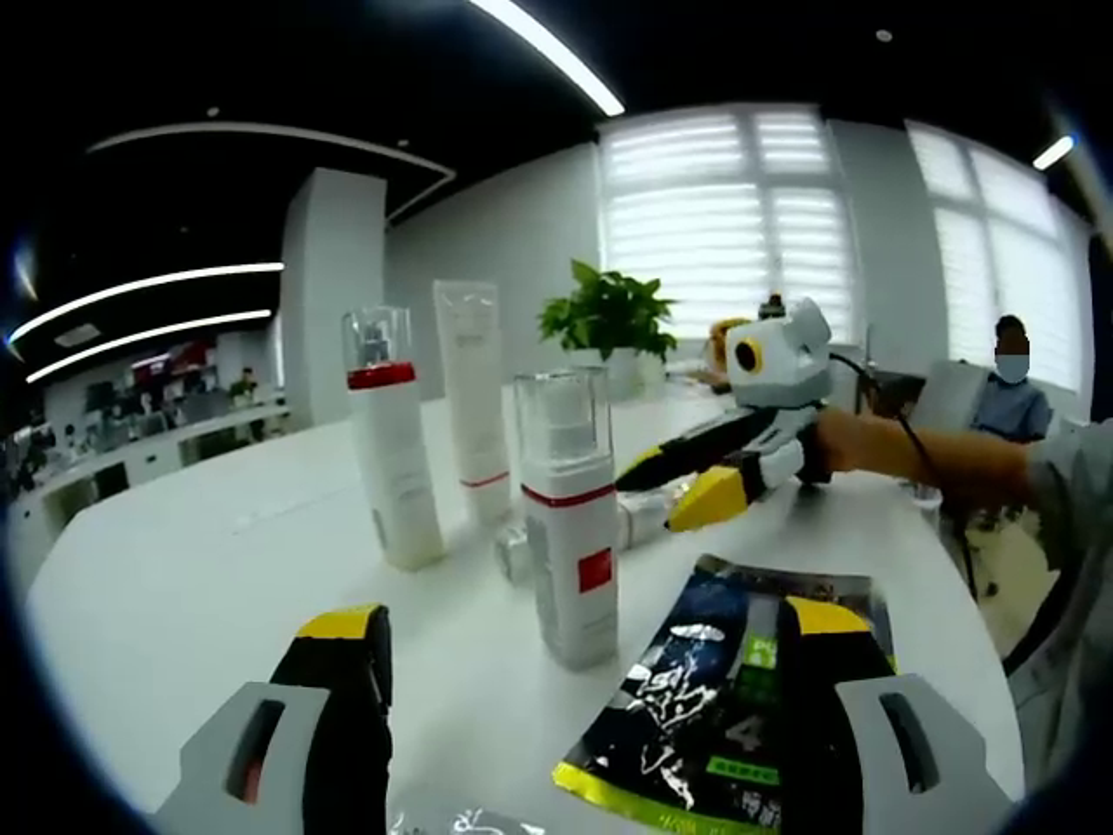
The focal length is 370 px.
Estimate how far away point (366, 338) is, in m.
0.182
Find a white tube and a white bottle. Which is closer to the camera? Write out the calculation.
White tube: pixel (465, 305), depth ≈ 25.0 cm
White bottle: pixel (392, 460), depth ≈ 19.6 cm
Depths: 19.6 < 25.0
Answer: white bottle
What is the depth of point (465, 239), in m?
2.833
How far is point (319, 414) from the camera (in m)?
2.109
